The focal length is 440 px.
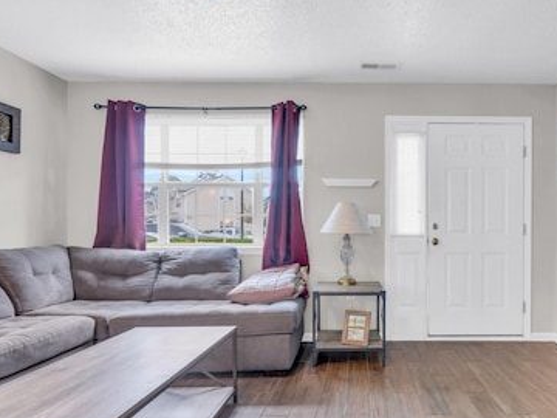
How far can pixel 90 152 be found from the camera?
4525 mm

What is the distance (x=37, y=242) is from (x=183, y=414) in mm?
2359

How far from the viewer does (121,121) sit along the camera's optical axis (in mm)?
4351

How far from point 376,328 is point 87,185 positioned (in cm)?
300

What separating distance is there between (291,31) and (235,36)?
1.32ft

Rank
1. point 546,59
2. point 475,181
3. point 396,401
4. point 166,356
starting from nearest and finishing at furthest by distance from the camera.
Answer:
point 166,356 → point 396,401 → point 546,59 → point 475,181

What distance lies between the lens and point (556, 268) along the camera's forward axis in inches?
146

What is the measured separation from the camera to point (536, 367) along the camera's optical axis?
3.09 meters

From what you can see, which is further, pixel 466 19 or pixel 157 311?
pixel 157 311

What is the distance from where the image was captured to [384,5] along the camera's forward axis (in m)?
2.62

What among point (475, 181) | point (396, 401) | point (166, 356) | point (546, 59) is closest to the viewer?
point (166, 356)

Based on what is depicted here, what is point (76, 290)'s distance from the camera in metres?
4.00

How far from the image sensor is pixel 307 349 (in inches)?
152

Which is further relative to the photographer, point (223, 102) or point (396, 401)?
point (223, 102)

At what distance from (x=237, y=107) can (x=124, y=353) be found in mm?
2595

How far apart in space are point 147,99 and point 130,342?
2.62m

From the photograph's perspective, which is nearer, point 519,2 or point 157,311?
point 519,2

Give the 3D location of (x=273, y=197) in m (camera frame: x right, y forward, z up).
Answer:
(-0.02, 4.08, 0.10)

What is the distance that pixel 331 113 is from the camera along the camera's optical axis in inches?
163

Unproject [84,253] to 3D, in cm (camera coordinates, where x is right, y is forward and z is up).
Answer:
(-160, 412, -38)

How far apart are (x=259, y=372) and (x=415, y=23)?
8.74 ft

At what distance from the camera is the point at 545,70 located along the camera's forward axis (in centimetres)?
347

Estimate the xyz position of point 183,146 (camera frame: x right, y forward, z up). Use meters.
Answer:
(-0.87, 4.50, 0.60)
